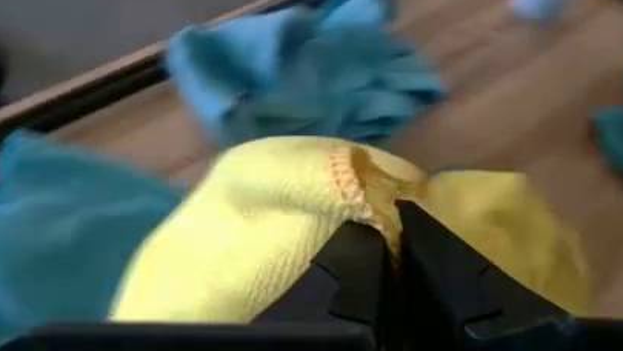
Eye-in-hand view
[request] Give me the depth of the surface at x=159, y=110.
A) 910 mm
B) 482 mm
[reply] B
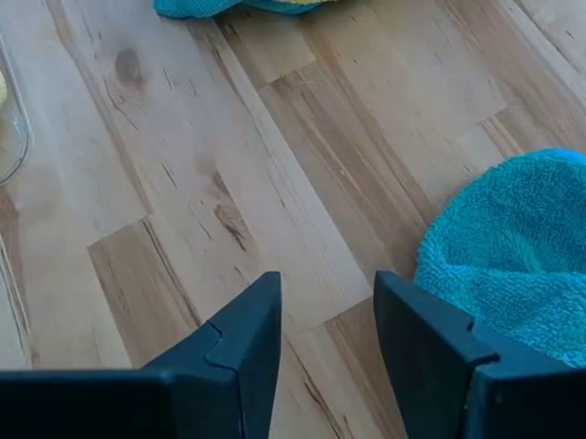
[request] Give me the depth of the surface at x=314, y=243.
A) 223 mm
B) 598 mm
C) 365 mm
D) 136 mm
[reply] A
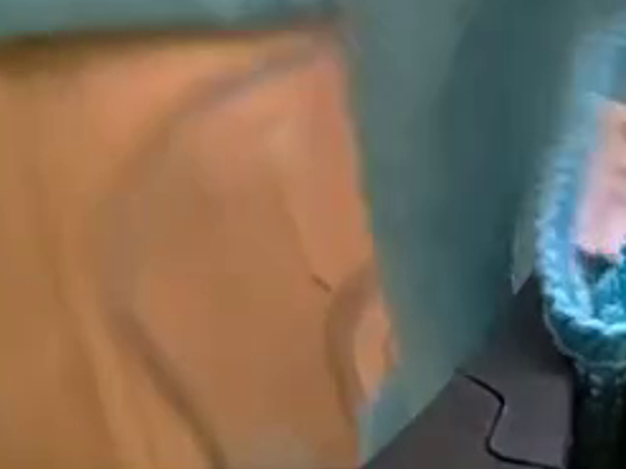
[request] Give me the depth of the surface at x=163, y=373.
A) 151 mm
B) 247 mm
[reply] B
